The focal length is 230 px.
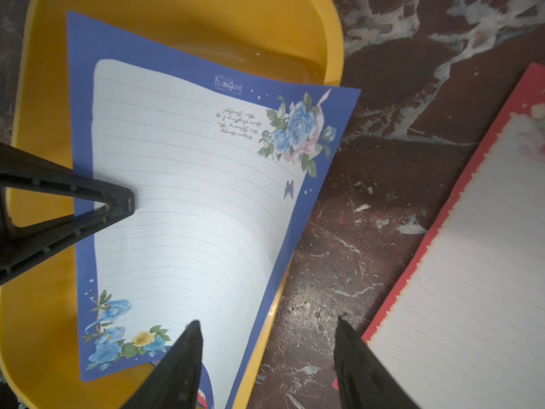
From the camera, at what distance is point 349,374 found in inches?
3.22

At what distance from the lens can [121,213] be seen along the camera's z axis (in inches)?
5.63

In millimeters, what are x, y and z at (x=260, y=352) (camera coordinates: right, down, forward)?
(-8, 81, 136)

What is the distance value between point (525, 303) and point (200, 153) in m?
0.235

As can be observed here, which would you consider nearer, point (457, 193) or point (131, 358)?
point (457, 193)

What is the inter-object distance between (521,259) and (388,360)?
111 millimetres

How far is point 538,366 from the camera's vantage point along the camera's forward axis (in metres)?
0.157

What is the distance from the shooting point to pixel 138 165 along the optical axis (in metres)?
0.147

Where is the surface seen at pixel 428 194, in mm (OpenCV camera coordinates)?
(112, -7, 169)

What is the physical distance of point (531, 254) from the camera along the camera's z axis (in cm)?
15.3

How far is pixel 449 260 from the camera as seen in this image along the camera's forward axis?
166mm

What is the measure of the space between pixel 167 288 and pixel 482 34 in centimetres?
27.7

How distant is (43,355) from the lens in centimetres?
22.8

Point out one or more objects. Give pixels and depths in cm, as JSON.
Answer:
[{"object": "red-bordered sheet", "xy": [494, 265], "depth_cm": 15.9}]

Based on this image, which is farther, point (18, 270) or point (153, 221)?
point (153, 221)

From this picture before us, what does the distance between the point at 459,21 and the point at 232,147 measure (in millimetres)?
172

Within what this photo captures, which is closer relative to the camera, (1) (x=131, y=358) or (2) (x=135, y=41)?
(2) (x=135, y=41)

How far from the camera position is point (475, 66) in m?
0.156
